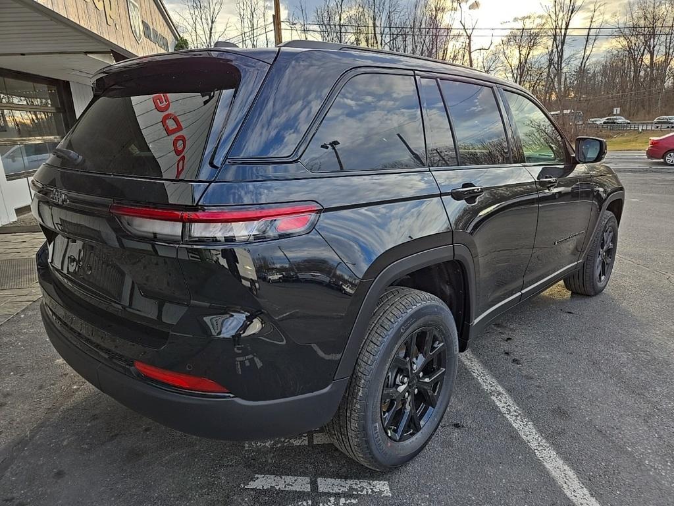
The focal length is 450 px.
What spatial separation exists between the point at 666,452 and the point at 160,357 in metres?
2.52

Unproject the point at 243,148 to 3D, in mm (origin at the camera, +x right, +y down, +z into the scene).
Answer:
(-333, -370, 1581)

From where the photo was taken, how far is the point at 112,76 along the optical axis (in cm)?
212

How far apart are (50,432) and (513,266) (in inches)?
115

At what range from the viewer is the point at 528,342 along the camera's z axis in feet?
11.6

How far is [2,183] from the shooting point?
8.00 m

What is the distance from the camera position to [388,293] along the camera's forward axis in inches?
83.7

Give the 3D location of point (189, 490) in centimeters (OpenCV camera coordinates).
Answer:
(-68, 110, 207)

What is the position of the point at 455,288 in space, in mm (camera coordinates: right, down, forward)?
(668, 202, 2508)

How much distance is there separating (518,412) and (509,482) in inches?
24.0

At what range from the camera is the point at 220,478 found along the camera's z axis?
84.5 inches

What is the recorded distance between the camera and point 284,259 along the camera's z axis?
1.55 metres

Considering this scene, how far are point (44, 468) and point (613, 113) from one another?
201ft

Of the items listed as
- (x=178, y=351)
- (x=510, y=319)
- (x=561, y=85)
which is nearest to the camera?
(x=178, y=351)

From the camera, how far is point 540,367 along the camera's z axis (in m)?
3.15

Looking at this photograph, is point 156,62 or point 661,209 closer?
point 156,62

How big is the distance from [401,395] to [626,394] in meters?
1.65

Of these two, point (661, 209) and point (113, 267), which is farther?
point (661, 209)

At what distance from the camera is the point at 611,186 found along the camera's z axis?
4.08m

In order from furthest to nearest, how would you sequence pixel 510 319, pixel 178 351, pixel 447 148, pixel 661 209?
pixel 661 209 > pixel 510 319 > pixel 447 148 > pixel 178 351

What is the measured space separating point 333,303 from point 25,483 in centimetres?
177

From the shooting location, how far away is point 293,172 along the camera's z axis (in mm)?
1650
